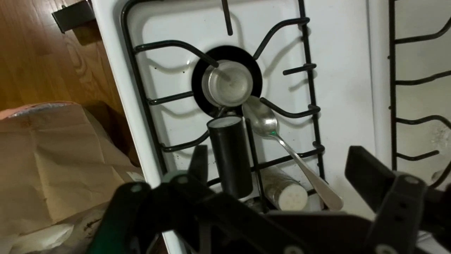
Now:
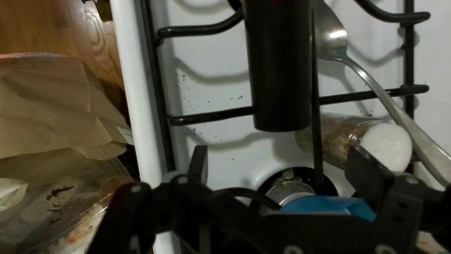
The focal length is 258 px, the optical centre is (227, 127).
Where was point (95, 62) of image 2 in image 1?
[80, 83]
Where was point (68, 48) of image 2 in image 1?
[53, 74]
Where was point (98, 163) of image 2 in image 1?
hidden
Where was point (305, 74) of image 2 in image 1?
[245, 169]
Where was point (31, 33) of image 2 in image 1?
[15, 63]
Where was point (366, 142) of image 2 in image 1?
[282, 196]
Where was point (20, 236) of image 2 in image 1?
out of view
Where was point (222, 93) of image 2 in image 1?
hidden
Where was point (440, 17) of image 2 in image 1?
[334, 96]
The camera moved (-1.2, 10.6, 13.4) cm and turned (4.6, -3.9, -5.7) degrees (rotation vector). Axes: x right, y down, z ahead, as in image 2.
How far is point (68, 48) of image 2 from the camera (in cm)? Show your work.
Match in image 1: (53, 74)
Lens distortion: small
With the camera's turn undone = (53, 74) rotated by (-4.6, 3.9, 5.7) degrees = (84, 82)
Disparity in y = 82 - 48 = 34 px
Pixels from centre = 82 - 127 = -45 px
Depth = (focal length × move down - pixels from centre × move ahead) / disparity = (258 × 10.6 - (-45) × 13.4) / 34 = (2734.8 - (-603)) / 34 = 3337.8 / 34 = 98.2 cm
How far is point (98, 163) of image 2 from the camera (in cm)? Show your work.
Match in image 1: hidden, so can't triangulate
Depth by eye ≈ 37.0 cm
